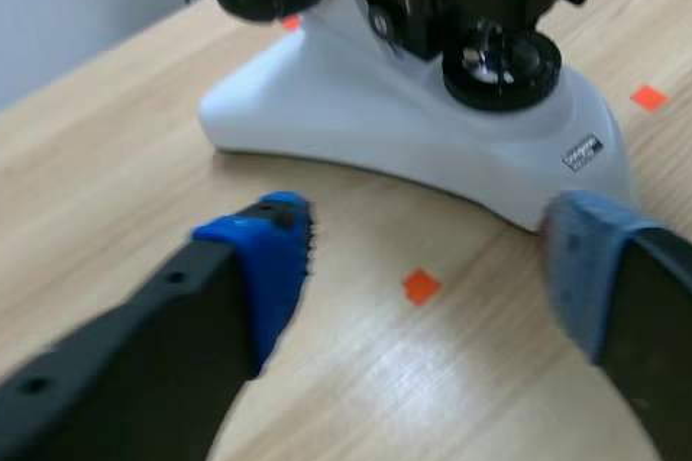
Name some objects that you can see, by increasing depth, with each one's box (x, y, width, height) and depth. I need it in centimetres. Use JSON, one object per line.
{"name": "orange square marker", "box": [404, 268, 38, 39], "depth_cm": 33.3}
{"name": "orange square marker", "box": [631, 86, 36, 26], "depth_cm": 39.6}

